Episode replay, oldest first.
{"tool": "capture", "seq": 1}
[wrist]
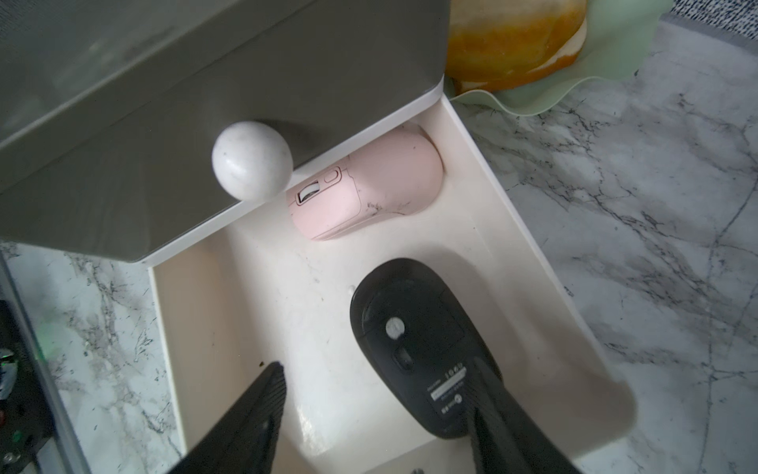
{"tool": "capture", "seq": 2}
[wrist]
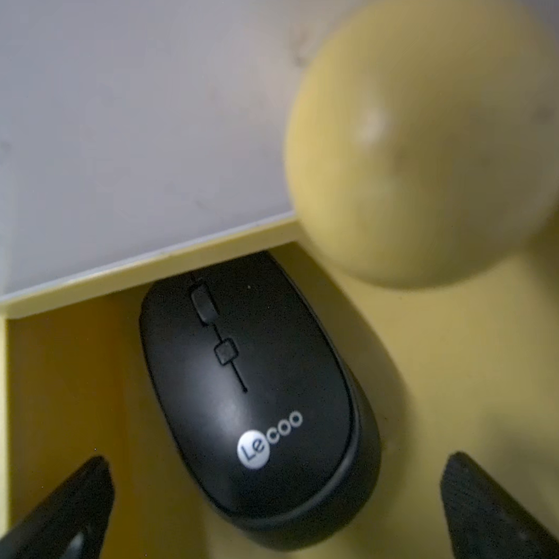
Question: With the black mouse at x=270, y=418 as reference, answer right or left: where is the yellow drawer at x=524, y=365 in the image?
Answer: right

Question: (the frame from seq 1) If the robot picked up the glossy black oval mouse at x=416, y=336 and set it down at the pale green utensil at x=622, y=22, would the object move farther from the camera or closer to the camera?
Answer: farther

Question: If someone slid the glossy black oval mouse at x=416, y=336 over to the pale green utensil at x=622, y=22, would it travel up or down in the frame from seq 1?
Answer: up

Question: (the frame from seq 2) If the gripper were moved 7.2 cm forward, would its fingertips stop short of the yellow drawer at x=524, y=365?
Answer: No

